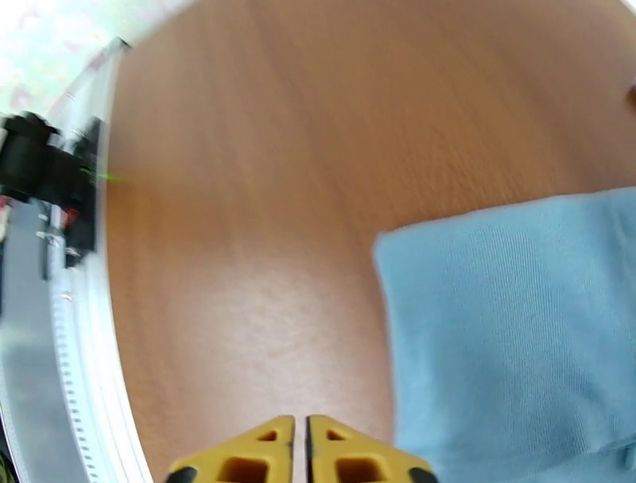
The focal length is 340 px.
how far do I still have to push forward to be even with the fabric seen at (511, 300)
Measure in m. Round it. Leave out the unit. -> 0.07
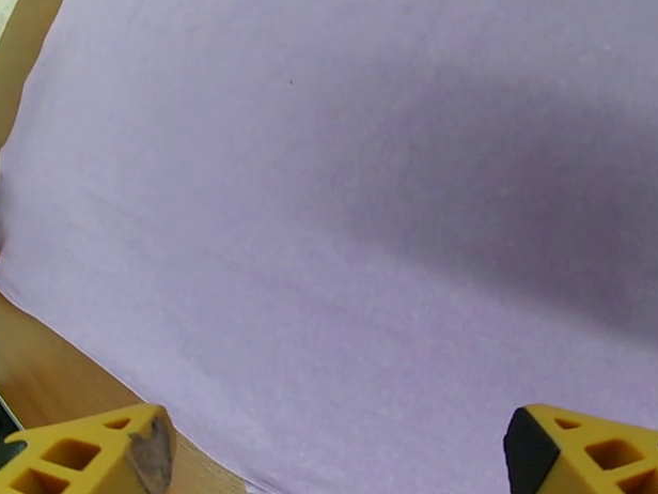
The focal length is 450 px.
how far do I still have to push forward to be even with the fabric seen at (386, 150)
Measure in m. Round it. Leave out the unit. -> 0.14
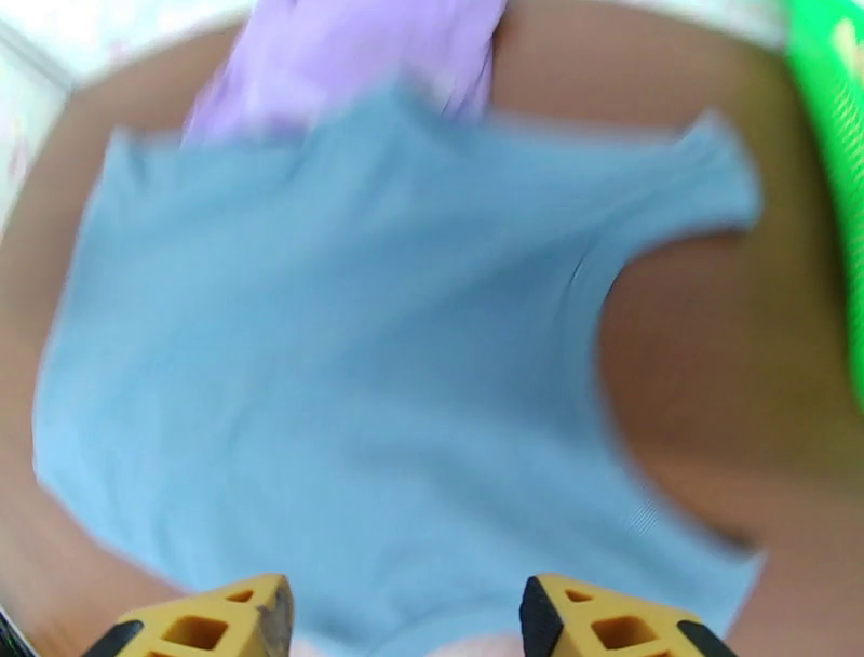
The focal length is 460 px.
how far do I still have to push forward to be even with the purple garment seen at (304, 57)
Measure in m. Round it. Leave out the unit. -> 0.23
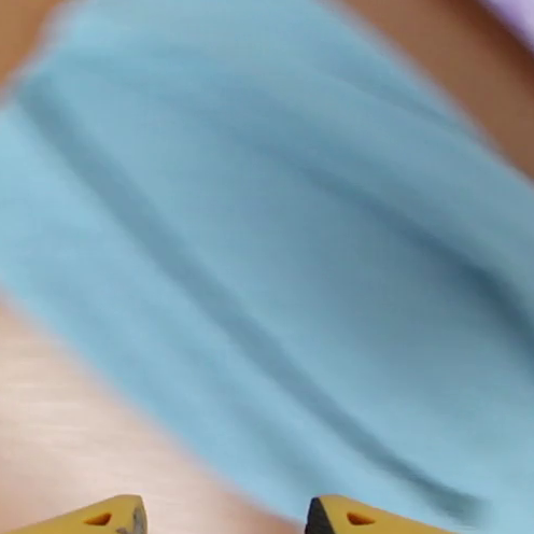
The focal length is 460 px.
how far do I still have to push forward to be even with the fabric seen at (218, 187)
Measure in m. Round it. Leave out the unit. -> 0.13
